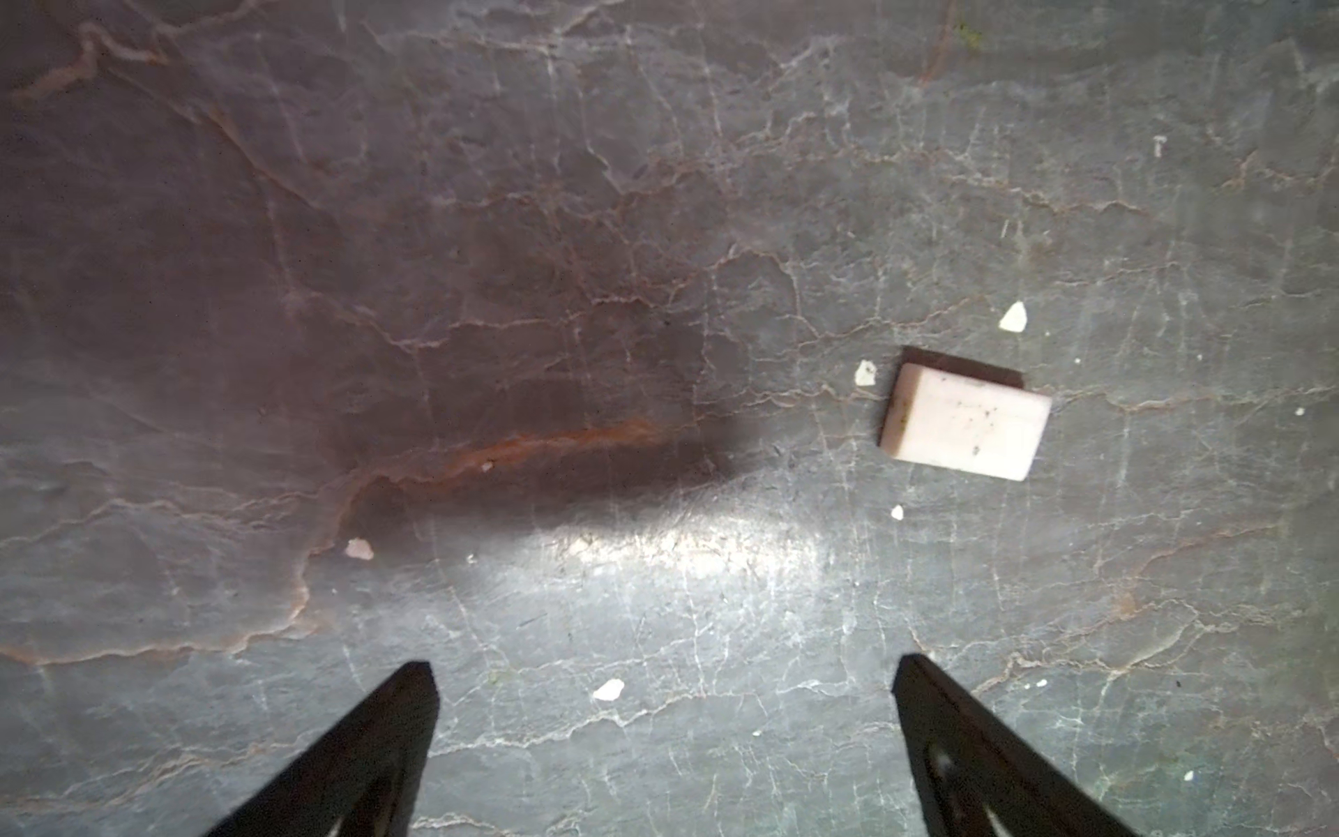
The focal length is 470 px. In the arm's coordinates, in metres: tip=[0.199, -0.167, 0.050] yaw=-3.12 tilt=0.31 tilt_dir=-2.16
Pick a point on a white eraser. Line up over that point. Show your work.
White eraser: at (959, 423)
Going straight down, the gripper lands at: (638, 569)
Gap right in the image: about 0.090 m
Gap up in the image: about 0.039 m
Image right, in the arm's axes = (cos(yaw), sin(yaw)) = (cos(-3.12), sin(-3.12)) = (-1.000, -0.022)
Image up, in the arm's axes = (-sin(yaw), cos(yaw)) = (0.022, -1.000)
Move = gap right * image right + gap up * image up = 0.090 * (-1.000, -0.022) + 0.039 * (0.022, -1.000) = (-0.089, -0.041) m
New position = tip + move = (0.199, -0.167) + (-0.089, -0.041) = (0.110, -0.208) m
Length of the move = sqrt((-0.089)^2 + (-0.041)^2) = 0.098 m
Lined up to begin with (within 0.02 m)? 0.098 >= 0.02, so no
